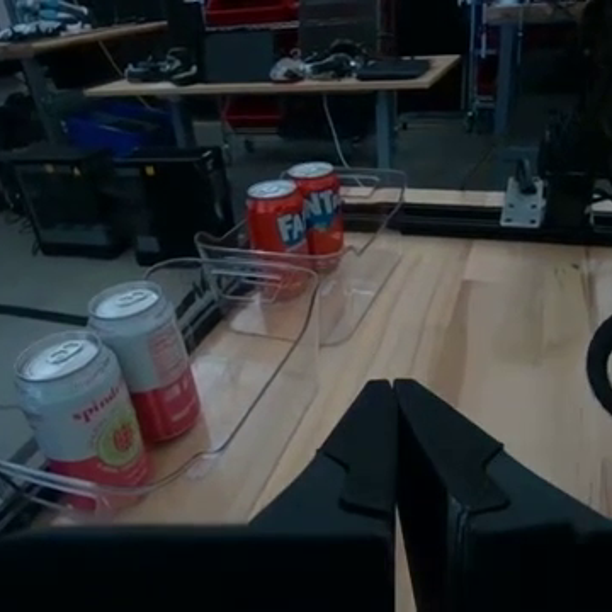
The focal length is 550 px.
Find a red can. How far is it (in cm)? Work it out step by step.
Pixel: (317, 179)
Opposite edges: (309, 163), (338, 265)
Span in the image = √((338 - 309)² + (265 - 163)²) = 106 px
Physical span ≈ 12.5 cm
Depth = focal length · physical span / span in the image = 550 · 12.5 / 106 = 64.9 cm
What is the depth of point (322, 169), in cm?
65.2
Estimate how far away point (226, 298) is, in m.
0.645
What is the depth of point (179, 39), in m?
3.277
